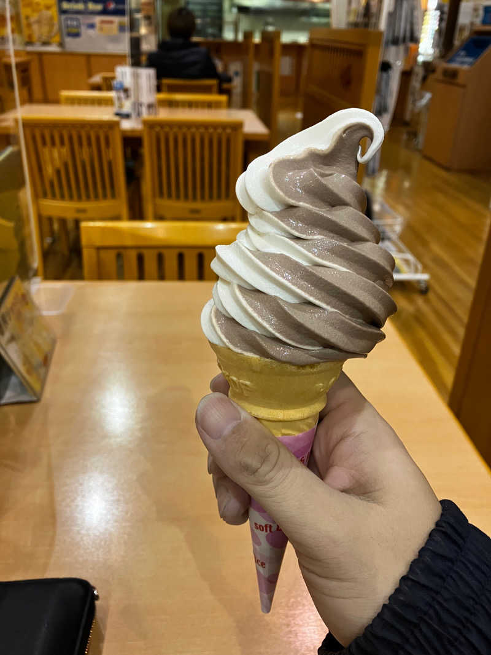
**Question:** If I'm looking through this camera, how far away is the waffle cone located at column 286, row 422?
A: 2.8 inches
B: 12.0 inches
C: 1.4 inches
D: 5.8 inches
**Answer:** B

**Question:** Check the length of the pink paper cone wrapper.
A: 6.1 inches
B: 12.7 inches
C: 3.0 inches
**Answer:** C

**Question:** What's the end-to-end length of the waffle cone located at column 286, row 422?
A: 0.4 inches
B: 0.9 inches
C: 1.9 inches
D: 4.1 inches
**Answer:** D

